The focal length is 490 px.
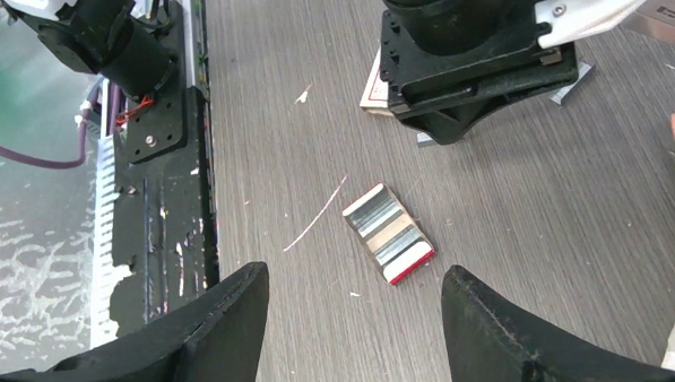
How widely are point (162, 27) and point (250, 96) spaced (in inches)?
6.34

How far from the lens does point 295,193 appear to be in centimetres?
41.2

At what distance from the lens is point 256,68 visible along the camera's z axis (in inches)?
19.33

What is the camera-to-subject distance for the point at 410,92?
264 mm

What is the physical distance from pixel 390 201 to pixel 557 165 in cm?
12.0

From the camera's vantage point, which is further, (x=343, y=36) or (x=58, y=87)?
(x=58, y=87)

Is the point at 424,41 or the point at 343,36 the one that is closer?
the point at 424,41

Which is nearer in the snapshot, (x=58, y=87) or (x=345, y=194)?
(x=345, y=194)

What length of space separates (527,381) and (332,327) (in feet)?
0.96

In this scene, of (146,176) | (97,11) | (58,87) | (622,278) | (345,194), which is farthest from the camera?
(58,87)

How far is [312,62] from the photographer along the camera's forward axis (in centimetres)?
46.2

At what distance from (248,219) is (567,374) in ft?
1.23

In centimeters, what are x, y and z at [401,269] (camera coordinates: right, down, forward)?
(4.5, 5.5, 33.5)

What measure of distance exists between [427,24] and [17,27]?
71.5 centimetres

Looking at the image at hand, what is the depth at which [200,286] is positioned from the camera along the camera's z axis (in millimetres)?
417

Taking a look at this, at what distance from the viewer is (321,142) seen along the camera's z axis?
1.382 feet

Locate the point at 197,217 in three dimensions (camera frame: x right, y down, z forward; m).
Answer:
(-0.126, 0.024, 0.448)

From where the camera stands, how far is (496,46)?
235 mm

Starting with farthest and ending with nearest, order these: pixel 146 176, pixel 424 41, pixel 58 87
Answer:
pixel 58 87 > pixel 146 176 > pixel 424 41

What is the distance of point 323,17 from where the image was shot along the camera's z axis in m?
0.48

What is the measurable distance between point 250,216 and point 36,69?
0.43 m

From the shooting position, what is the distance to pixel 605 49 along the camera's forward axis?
34.6cm

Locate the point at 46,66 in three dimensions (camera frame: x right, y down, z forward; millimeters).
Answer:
(-372, -160, 649)
